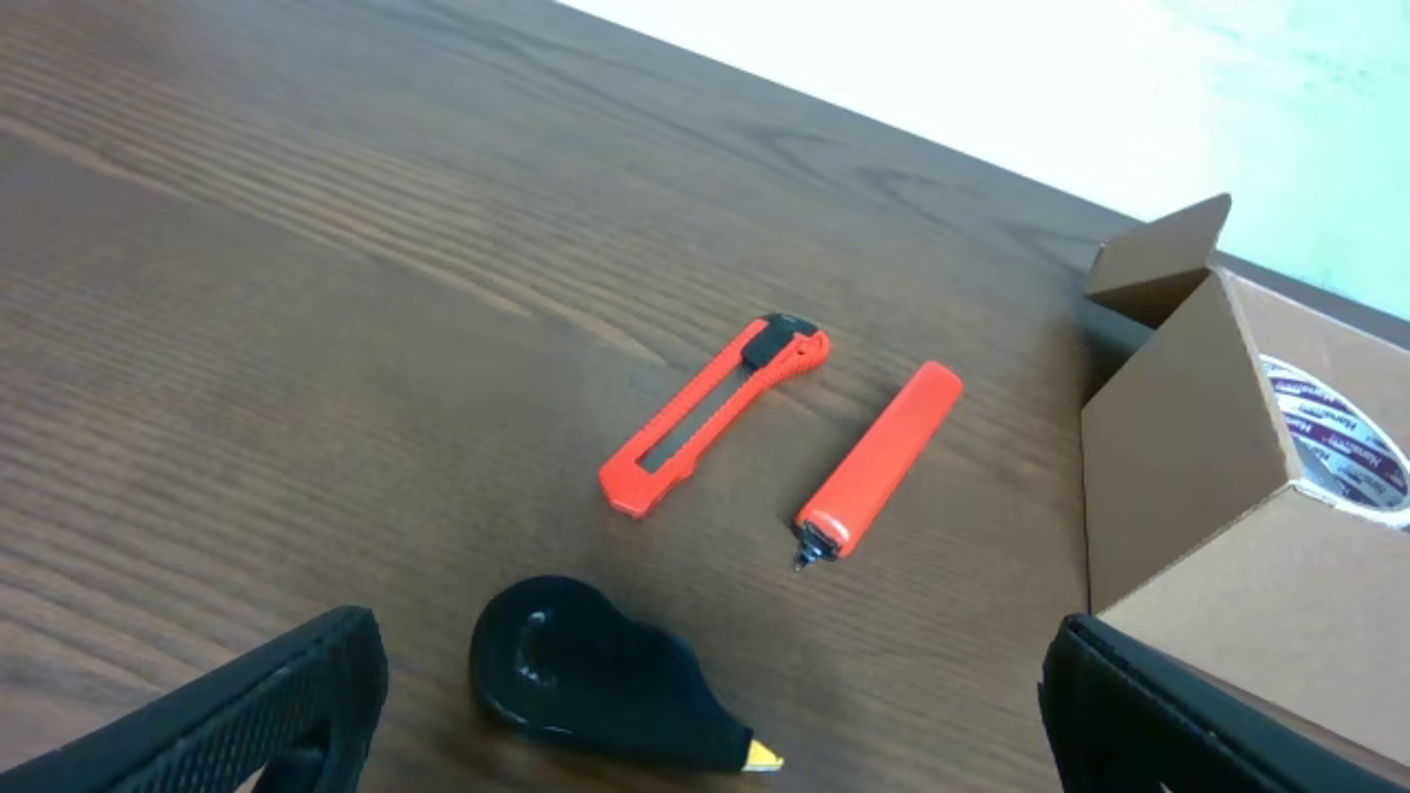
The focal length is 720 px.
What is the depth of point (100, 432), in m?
0.229
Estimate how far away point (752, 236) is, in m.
0.408
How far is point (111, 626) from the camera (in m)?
0.194
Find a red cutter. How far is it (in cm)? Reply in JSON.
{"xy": [781, 349], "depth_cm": 32.5}
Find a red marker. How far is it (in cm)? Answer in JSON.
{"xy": [844, 505], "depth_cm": 25.6}
